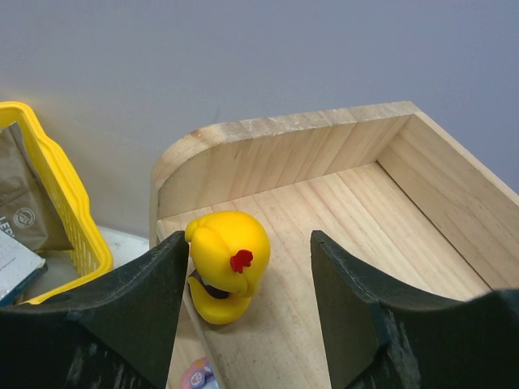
1. Find the true width of the yellow toy located at <229, 251>. [mm] A rough figure will do. Answer in a sentence.
In reality, the yellow toy located at <229, 251> is 29 mm wide.
